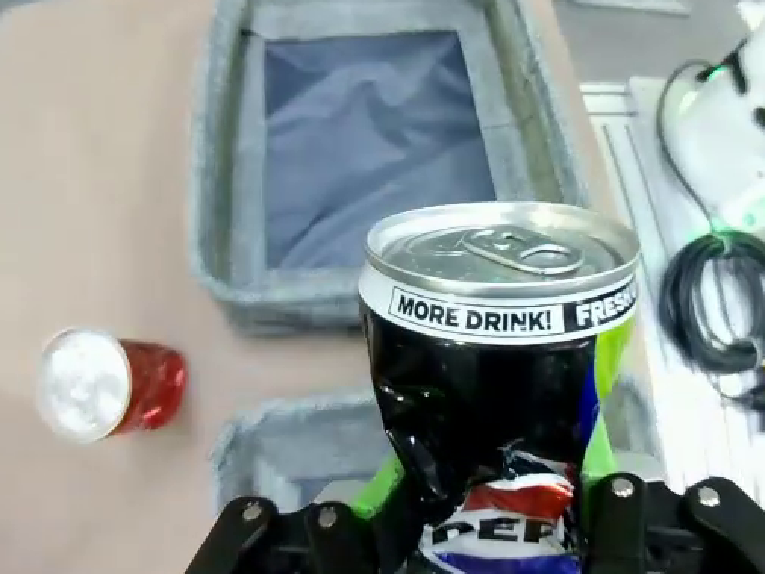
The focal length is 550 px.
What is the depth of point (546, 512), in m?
0.106
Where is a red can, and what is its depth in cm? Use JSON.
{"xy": [105, 386], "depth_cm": 21.5}
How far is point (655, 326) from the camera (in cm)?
50.8
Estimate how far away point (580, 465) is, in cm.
11.0
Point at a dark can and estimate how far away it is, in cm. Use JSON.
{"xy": [499, 303], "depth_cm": 9.5}
